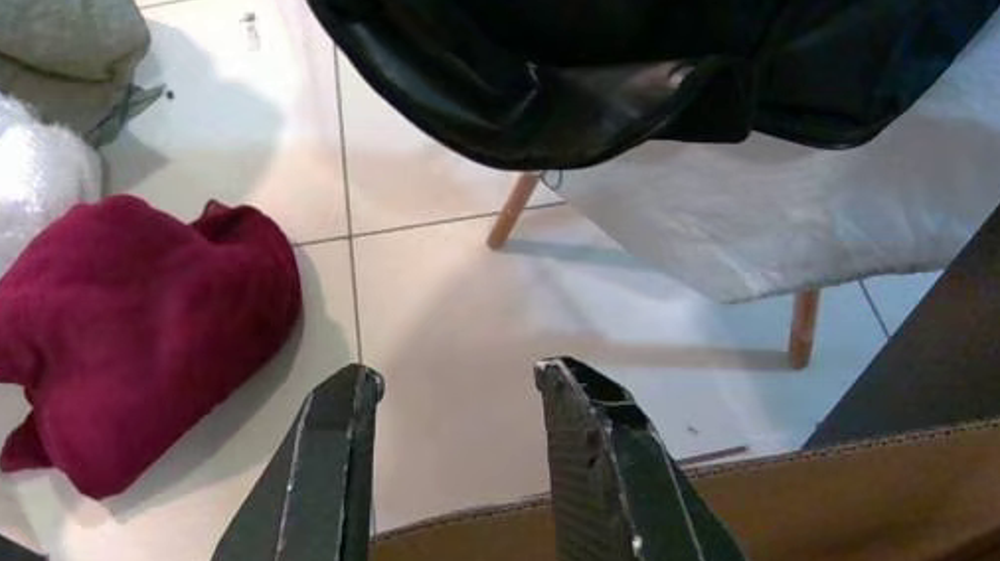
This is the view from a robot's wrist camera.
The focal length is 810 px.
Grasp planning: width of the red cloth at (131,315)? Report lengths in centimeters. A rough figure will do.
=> 34cm
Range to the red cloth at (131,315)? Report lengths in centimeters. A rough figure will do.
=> 81cm
